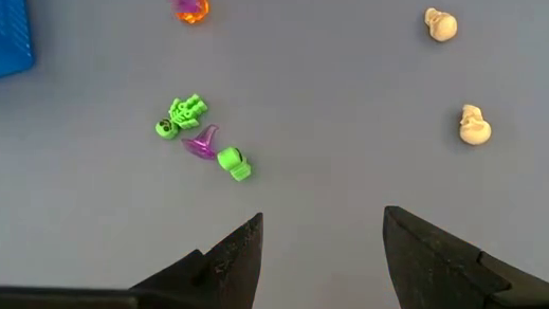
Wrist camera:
The estimated depth of point 473,21 from the camera is 220mm.
The distance of point 48,268 from point 473,21 is about 313mm.
From the viewpoint of this photo, point 333,29 is 229mm away.
The estimated distance from point 291,58 to point 333,29 is 35mm.
The range from the camera to point 95,146 is 228mm.
The distance from the camera to point 369,105 is 215mm.
The photo places point 48,268 at a depth of 214mm.
